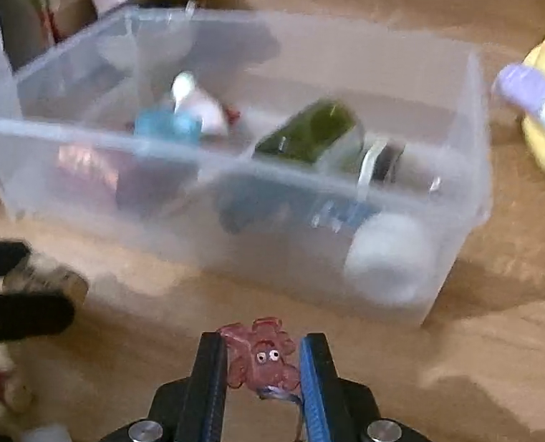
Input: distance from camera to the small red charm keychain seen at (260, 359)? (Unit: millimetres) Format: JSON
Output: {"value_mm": 126}
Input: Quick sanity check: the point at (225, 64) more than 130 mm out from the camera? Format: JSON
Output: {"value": true}
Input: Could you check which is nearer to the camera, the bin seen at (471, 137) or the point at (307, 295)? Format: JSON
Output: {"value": "bin seen at (471, 137)"}
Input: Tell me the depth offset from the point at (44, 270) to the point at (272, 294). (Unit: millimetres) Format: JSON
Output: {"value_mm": 27}
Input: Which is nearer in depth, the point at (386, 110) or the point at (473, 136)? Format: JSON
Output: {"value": "point at (473, 136)"}
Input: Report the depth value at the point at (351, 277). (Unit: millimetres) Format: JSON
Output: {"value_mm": 180}
